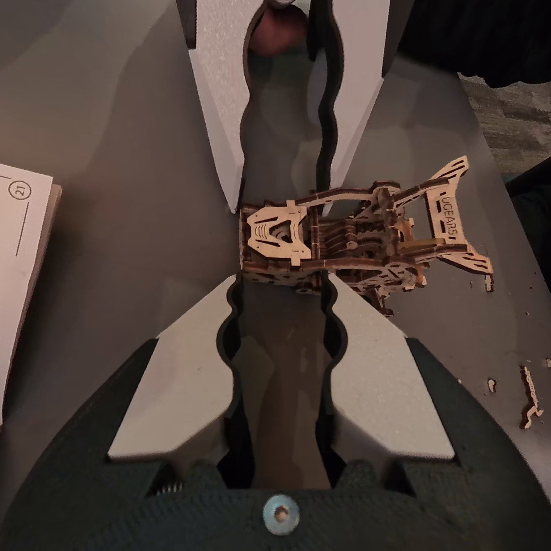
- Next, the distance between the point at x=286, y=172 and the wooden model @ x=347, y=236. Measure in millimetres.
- About 71 mm.
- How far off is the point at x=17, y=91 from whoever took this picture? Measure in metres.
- About 0.144 m.
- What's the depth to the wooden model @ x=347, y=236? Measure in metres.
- About 0.150 m.
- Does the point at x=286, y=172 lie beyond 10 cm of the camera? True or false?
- True.
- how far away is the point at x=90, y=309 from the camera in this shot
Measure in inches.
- About 4.9 in.
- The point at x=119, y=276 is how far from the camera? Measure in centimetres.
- About 13.4 cm.
